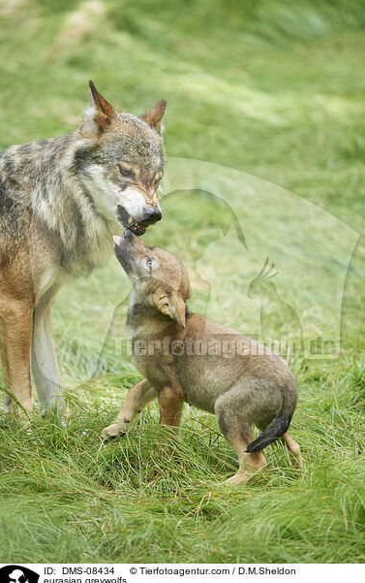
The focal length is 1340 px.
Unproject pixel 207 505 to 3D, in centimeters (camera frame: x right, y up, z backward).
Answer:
(14, -121, -758)

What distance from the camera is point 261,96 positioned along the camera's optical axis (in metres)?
27.5

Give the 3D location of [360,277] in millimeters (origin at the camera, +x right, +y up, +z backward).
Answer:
(2197, 167, -16561)

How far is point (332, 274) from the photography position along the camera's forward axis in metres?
16.9

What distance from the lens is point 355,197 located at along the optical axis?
67.6ft

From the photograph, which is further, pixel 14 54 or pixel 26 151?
pixel 14 54

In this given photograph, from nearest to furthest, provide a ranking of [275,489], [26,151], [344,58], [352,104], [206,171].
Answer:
[275,489] → [26,151] → [206,171] → [352,104] → [344,58]

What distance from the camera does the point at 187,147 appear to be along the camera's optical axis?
22.6 metres

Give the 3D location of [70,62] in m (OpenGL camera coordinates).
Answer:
(-2.23, 4.53, -26.62)

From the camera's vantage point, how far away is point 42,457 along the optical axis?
8.41 metres

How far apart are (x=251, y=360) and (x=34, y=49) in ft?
65.5

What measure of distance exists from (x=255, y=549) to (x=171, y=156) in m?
15.3

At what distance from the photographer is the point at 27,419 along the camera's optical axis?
9049mm

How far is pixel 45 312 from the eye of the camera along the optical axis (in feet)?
32.5

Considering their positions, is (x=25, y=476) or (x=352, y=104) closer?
(x=25, y=476)

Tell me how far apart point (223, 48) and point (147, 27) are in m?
2.10

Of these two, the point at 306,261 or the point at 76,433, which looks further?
the point at 306,261

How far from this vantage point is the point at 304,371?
12.2m

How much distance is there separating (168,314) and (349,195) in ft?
40.9

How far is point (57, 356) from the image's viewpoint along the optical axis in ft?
41.9

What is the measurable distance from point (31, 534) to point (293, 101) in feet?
69.1

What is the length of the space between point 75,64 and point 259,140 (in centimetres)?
467

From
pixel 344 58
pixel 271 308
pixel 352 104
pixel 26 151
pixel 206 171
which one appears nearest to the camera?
pixel 26 151
